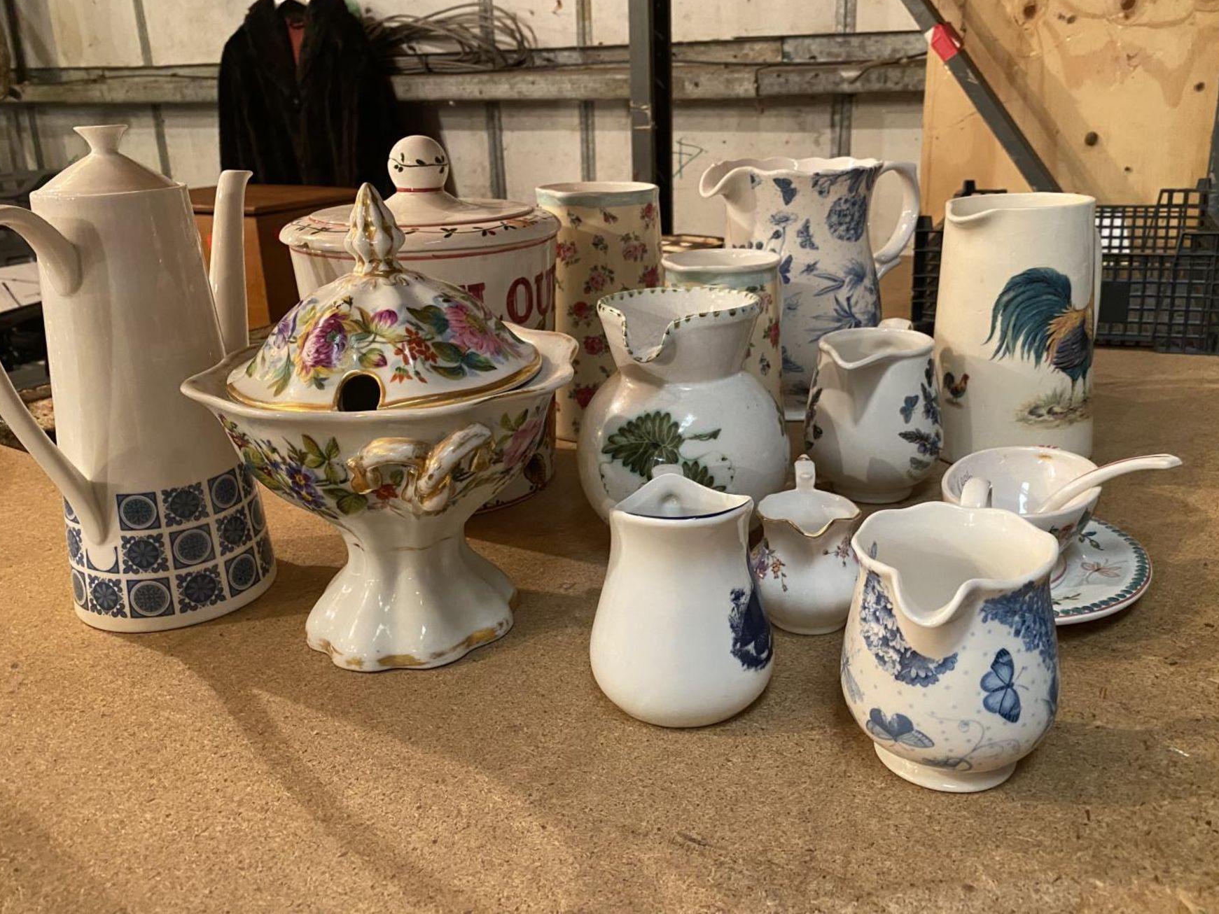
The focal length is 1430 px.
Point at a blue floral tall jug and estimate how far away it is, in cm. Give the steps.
Pixel: (813, 243)
Edges: (802, 160), (802, 416)
Size in the image = 416 − 160 = 256 px
True size ≈ 20.0 cm
Distance from the camera = focal length × true size / size in the image = 1430 × 20.0 / 256 = 111.7 cm
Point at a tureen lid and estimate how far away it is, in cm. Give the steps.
Pixel: (383, 336)
Edges: (230, 374), (528, 342)
Size in the image = √((528 − 230)² + (374 − 342)²) = 300 px
True size ≈ 16.3 cm
Distance from the camera = focal length × true size / size in the image = 1430 × 16.3 / 300 = 77.7 cm
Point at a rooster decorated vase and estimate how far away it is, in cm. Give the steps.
Pixel: (1016, 322)
Edges: (1010, 443), (1024, 195)
Size in the image = √((1024 − 1010)² + (443 − 195)²) = 248 px
True size ≈ 17.2 cm
Distance from the camera = focal length × true size / size in the image = 1430 × 17.2 / 248 = 99.2 cm
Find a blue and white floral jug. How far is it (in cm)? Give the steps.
Pixel: (953, 643)
Edges: (947, 506), (956, 791)
Size in the image = √((956 − 947)² + (791 − 506)²) = 285 px
True size ≈ 13.8 cm
Distance from the camera = focal length × true size / size in the image = 1430 × 13.8 / 285 = 69.2 cm
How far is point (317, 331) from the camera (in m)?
0.770
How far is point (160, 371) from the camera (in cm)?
82.9
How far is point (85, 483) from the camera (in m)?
0.821
